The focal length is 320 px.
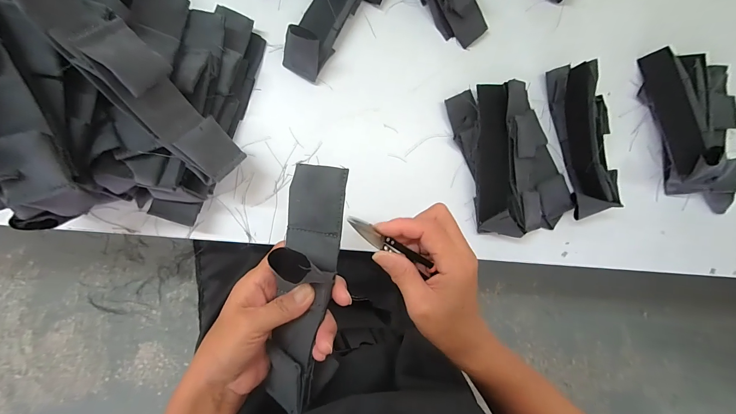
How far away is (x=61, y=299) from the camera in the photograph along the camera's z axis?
1.07 meters

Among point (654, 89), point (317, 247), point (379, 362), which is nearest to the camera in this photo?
point (317, 247)

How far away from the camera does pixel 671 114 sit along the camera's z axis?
475 mm

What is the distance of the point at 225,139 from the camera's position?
1.046 ft

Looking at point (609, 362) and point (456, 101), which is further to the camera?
point (609, 362)

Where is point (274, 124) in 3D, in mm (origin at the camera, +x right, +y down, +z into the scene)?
(-115, -103, 396)

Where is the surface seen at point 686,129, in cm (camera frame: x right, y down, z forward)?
(46.1, -11.2, 46.3)

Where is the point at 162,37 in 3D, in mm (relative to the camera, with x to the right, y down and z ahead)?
(-199, -164, 310)

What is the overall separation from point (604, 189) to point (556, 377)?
126.6cm

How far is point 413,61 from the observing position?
0.43 meters

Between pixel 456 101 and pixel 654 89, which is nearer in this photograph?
pixel 456 101

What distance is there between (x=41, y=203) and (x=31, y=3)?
0.489ft

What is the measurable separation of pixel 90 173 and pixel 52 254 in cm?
105.3

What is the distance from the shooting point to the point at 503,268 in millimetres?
1347

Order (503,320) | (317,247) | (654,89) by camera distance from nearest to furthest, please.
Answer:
1. (317,247)
2. (654,89)
3. (503,320)

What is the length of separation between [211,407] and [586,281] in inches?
58.85

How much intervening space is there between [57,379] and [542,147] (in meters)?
1.64

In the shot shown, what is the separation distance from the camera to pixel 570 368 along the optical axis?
4.405 feet

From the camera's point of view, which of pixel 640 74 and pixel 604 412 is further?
pixel 604 412

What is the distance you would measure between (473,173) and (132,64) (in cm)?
38.2

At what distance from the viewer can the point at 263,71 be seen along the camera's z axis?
392 millimetres

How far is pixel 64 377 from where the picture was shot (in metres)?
1.12

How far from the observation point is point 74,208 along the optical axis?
290 millimetres
